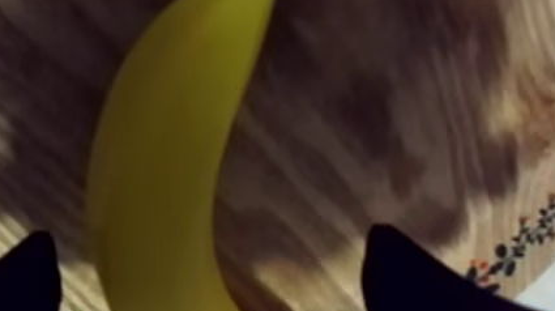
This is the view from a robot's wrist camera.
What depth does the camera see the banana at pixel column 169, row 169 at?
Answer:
Somewhere near 0.100 metres.
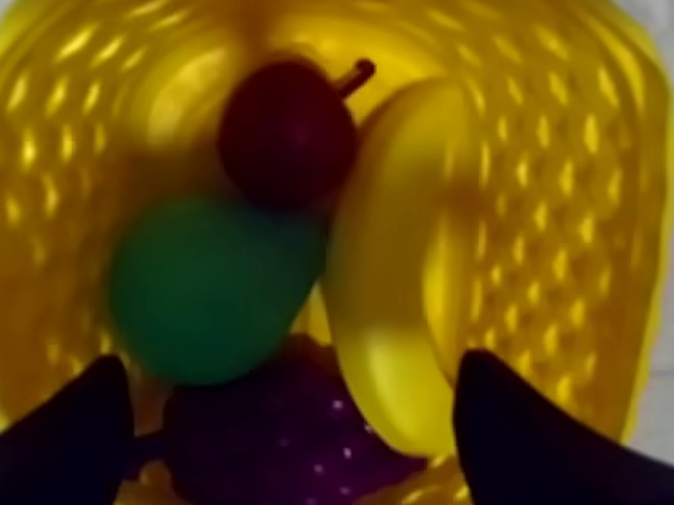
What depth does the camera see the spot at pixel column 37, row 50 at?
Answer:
Somewhere near 0.122 metres.
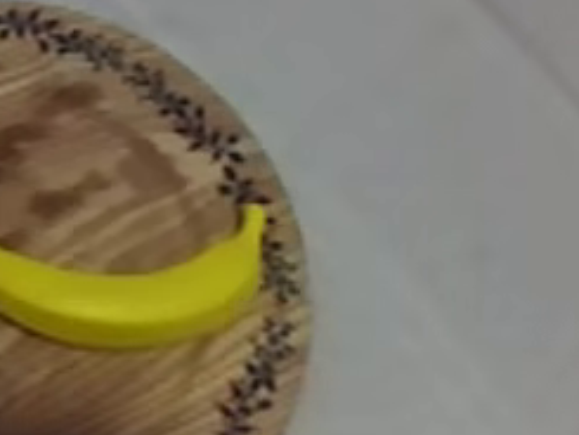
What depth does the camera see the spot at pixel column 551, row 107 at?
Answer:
Somewhere near 0.572 metres.
